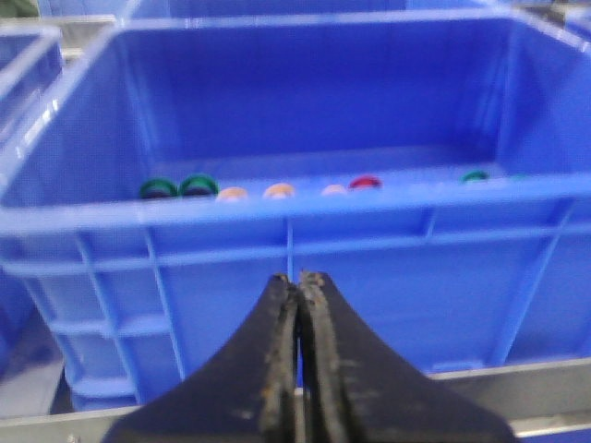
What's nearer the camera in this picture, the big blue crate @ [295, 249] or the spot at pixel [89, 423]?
The big blue crate @ [295, 249] is closer to the camera.
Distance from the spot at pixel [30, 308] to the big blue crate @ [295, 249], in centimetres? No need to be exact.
The distance is about 24cm.
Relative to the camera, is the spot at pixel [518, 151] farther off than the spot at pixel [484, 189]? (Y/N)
Y
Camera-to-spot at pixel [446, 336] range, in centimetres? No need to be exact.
Around 28cm.
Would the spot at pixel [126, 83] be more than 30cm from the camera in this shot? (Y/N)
Y
